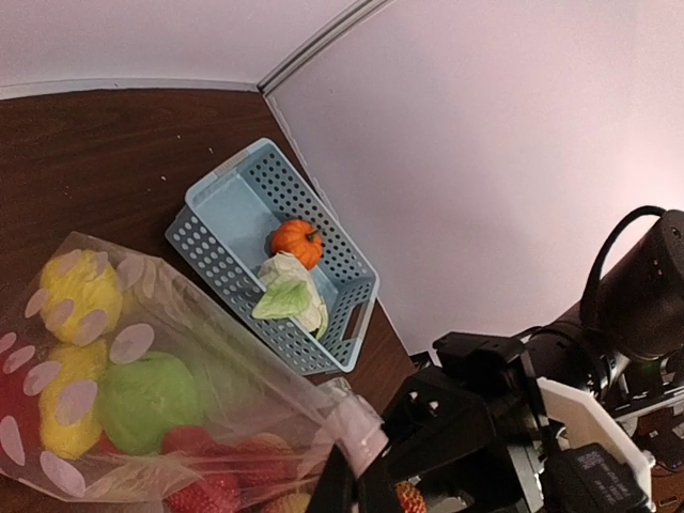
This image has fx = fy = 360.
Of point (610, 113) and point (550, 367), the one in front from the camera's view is point (550, 367).
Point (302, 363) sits 18 in from the camera.
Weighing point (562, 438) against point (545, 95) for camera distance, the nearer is point (562, 438).
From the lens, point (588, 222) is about 23 in away.
